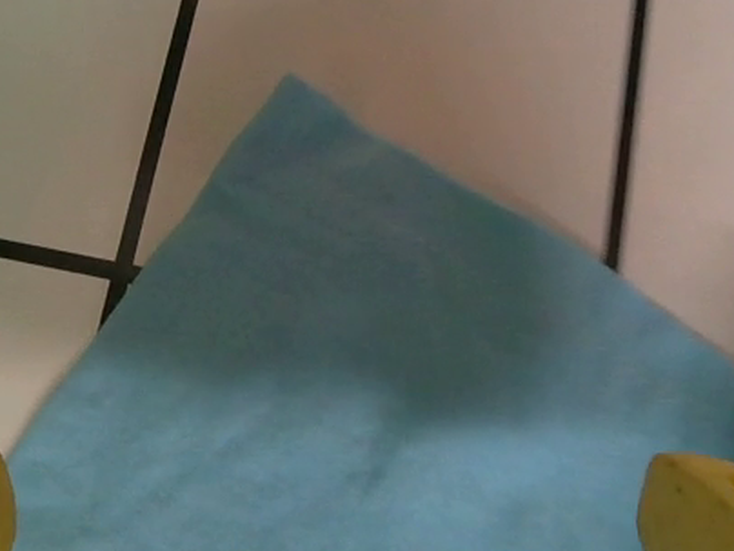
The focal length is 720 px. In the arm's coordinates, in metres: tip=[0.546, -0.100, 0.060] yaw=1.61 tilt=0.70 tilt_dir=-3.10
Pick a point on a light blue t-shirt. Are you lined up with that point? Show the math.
Light blue t-shirt: at (373, 422)
Spot straight below the gripper: (323, 458)
Gap right in the picture ~ 0.010 m
Gap up in the picture ~ 0.007 m
Picture right, in the arm's axes = (cos(yaw), sin(yaw)) = (cos(1.61), sin(1.61)) = (-0.039, 0.999)
Picture up, in the arm's axes = (-sin(yaw), cos(yaw)) = (-0.999, -0.039)
Move = gap right * picture right + gap up * picture up = 0.010 * (-0.039, 0.999) + 0.007 * (-0.999, -0.039) = (-0.007, 0.010) m
Goal = tip + move = (0.546, -0.100) + (-0.007, 0.010) = (0.539, -0.090) m
Length of the move = sqrt((-0.007)**2 + 0.010**2) = 0.012 m
Lined up (within 0.02 m)? 0.012 < 0.02, so yes
